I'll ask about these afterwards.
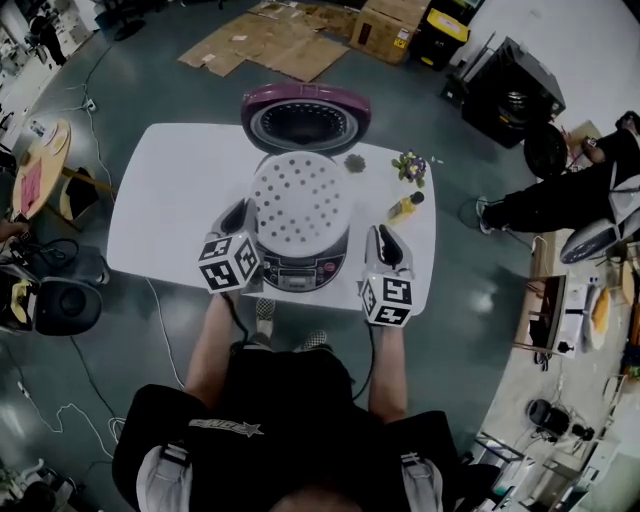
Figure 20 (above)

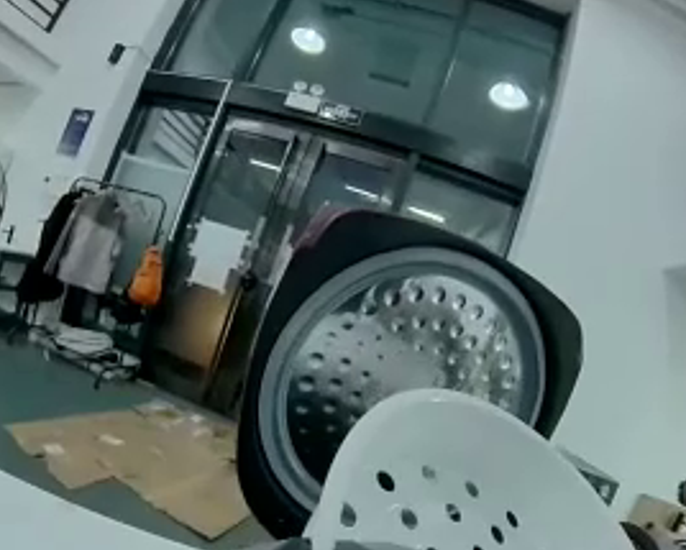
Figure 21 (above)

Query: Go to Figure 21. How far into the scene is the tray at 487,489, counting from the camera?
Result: 0.5 feet
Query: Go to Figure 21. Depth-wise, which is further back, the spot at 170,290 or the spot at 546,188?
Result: the spot at 170,290
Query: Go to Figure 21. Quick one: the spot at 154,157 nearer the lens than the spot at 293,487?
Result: no
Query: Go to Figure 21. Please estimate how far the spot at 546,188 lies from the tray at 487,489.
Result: 9.7 feet
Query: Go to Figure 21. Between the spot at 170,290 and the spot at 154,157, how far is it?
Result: 4.1 feet
